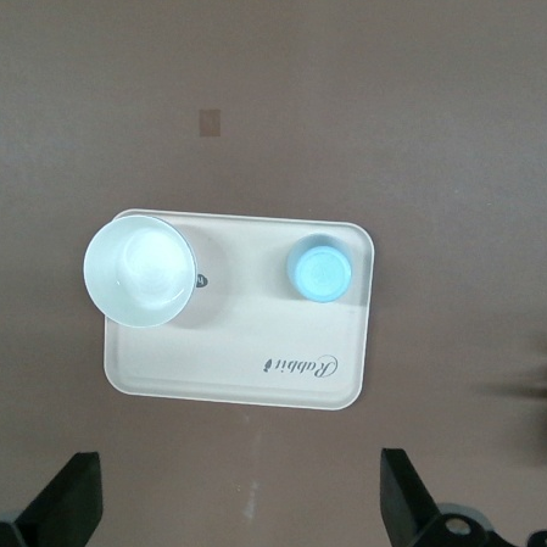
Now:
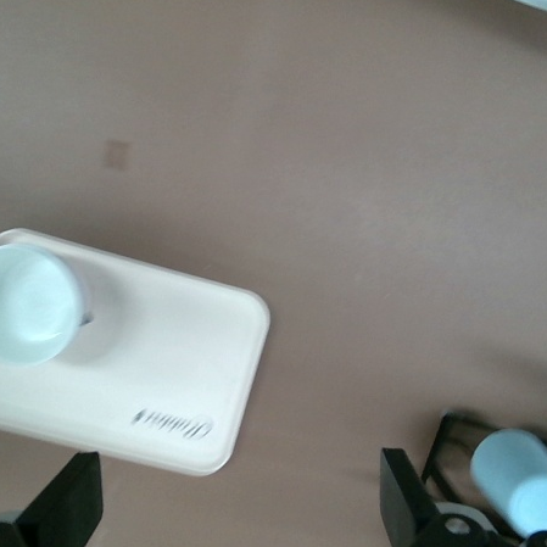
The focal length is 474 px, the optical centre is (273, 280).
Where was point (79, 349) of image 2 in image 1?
[202, 310]
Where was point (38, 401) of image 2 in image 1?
[173, 366]
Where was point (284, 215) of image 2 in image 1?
[372, 144]
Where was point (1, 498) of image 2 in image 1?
[154, 464]
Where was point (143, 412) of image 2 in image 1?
[270, 361]
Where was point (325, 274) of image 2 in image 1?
[422, 194]
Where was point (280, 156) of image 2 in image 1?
[358, 89]
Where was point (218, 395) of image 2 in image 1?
[339, 331]
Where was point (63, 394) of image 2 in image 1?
[195, 355]
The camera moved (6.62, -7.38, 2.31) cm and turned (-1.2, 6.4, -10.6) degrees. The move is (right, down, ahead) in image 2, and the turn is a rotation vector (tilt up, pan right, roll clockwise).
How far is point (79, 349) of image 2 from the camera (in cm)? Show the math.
Same point in image 1: (202, 310)
Lens distortion: small
Without the rotation = (202, 310) rotated by (1.2, -6.4, 10.6) degrees = (144, 282)
Shift in y = 282 - 349 = -67 px
Pixels from centre = 282 - 280 = 2 px
Depth = (focal length · move down - pixels from centre · move ahead) / shift = (474 · (-7.38) - 2 · 2.31) / (-67) = (-3498.12 - 4.62) / (-67) = -3502.74 / (-67) = 52.3 cm
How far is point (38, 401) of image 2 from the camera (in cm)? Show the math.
Same point in image 1: (173, 366)
Lens distortion: small
Without the rotation = (173, 366) rotated by (1.2, -6.4, 10.6) degrees = (103, 333)
Shift in y = 333 - 401 = -68 px
Pixels from centre = 333 - 280 = 53 px
Depth = (focal length · move down - pixels from centre · move ahead) / shift = (474 · (-7.38) - 53 · 2.31) / (-68) = (-3498.12 - 122.43) / (-68) = -3620.55 / (-68) = 53.2 cm
